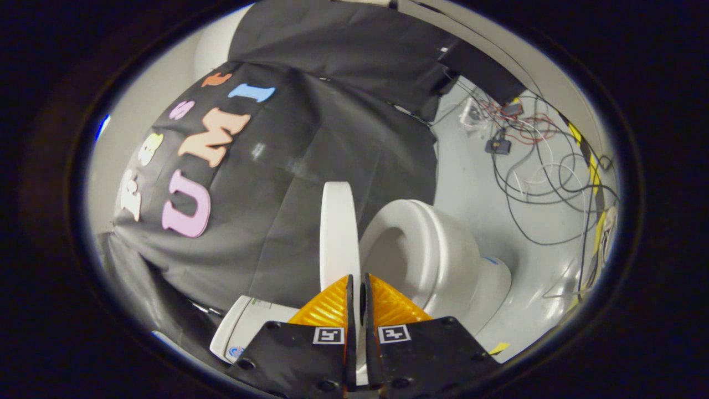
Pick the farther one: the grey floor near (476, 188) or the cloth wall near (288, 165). That's the cloth wall.
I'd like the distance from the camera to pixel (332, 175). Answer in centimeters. Depth: 76.2 centimeters.
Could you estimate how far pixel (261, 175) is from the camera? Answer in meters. Pixel (261, 175) sits about 0.654 meters away.
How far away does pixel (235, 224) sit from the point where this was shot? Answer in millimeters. About 591 millimeters from the camera.
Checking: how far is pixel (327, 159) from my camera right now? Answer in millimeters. Roughly 766 millimeters from the viewpoint.
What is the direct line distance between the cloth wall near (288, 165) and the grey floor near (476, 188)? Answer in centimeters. About 74.9 centimeters.
